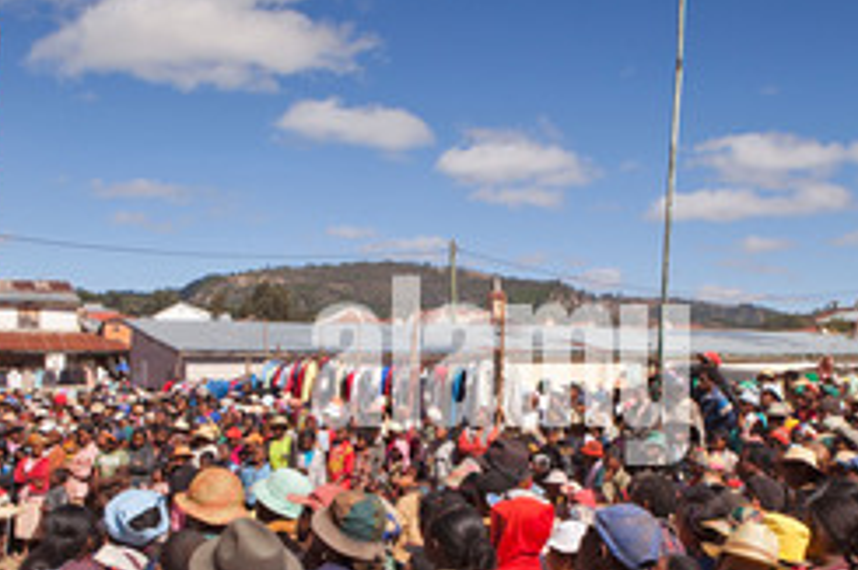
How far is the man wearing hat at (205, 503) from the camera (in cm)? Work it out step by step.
Edge pixels: (173, 501), (245, 501)
True size ≈ 28.7 cm
Size in pixels = 245 − 173 = 72 px
Focal length ≈ 990 px
Depth = focal length × true size / size in pixels = 990 × 28.7 / 72 = 394.6 cm
